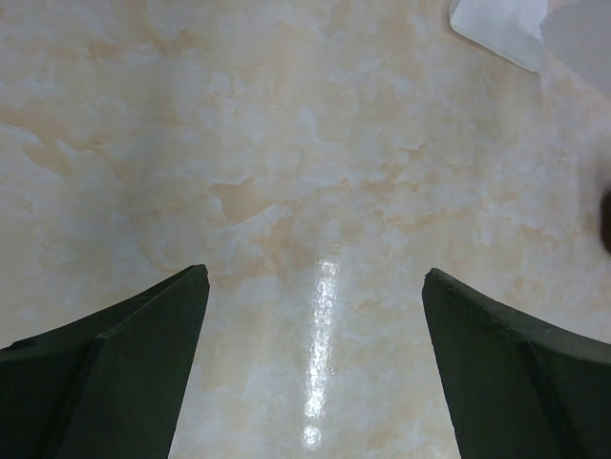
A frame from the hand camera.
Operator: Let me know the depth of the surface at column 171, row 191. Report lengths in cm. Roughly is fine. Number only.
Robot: 24
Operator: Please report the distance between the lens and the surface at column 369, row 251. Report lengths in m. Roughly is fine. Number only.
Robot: 0.29
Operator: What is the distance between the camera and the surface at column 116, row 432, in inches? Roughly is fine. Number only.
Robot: 3
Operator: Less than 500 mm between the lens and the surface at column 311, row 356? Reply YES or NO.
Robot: YES.
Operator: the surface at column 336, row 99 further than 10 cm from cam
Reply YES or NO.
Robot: YES.
